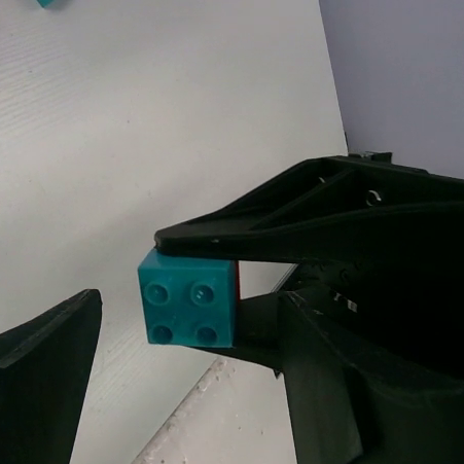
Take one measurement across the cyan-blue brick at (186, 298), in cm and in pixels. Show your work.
Physical size: about 3.1 cm
Edge pixels: (183, 344), (189, 258)
Size in pixels = sqrt((189 - 183)^2 + (344 - 258)^2) = 86 px
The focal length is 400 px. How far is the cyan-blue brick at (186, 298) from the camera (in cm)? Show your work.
Distance = focal length * physical size / size in pixels = 400 * 3.1 / 86 = 14.4 cm
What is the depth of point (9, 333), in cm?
10.0
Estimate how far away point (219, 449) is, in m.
0.506
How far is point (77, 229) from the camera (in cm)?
33.4
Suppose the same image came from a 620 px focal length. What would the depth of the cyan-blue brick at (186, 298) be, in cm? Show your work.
Distance = focal length * physical size / size in pixels = 620 * 3.1 / 86 = 22.3 cm
